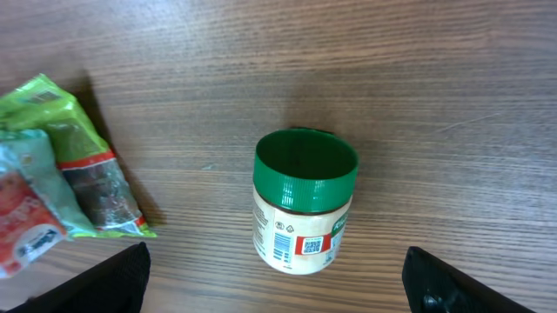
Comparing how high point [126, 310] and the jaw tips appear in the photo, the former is lower.
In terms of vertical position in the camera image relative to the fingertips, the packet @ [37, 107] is further up.
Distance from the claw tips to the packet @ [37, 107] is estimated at 10.3 inches.
